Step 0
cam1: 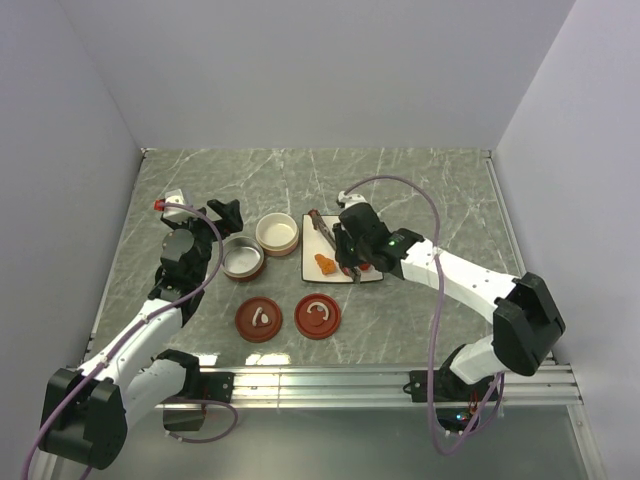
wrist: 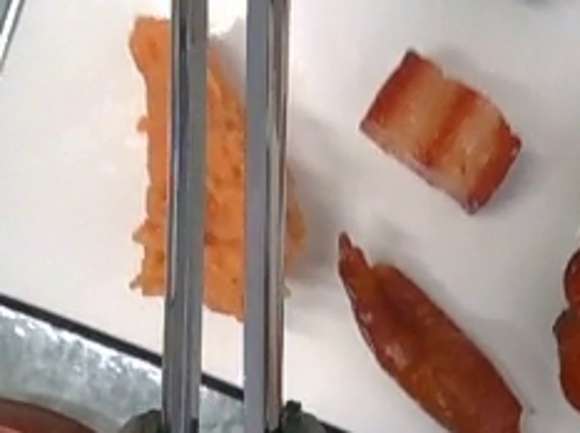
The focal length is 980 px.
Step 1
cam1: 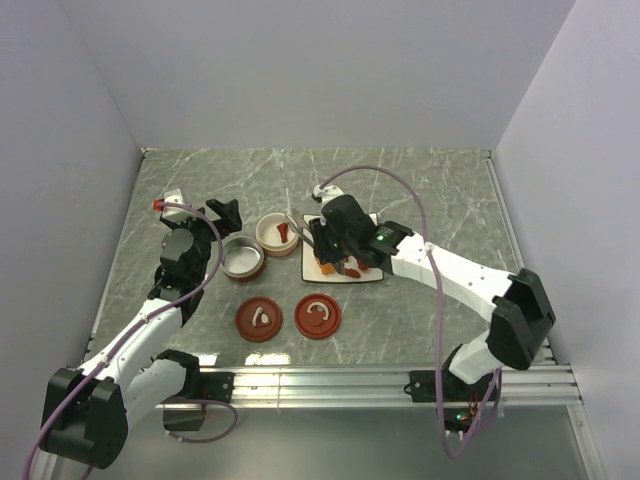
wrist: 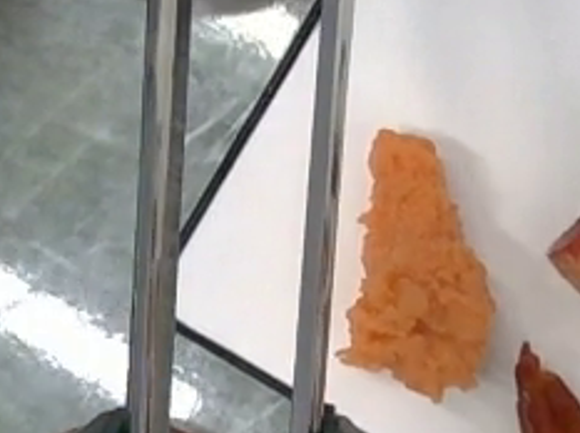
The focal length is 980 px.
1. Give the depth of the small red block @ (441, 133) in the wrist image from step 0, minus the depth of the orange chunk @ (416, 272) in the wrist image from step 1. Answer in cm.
-3.5 centimeters
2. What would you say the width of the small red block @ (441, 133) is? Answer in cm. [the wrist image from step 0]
2.2 centimeters
